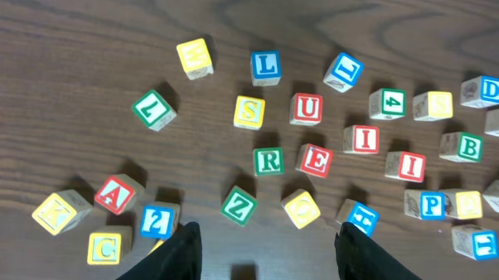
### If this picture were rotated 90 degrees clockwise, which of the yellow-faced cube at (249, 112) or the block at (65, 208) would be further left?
the block

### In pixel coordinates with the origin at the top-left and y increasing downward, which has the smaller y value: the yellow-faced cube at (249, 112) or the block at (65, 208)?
the yellow-faced cube

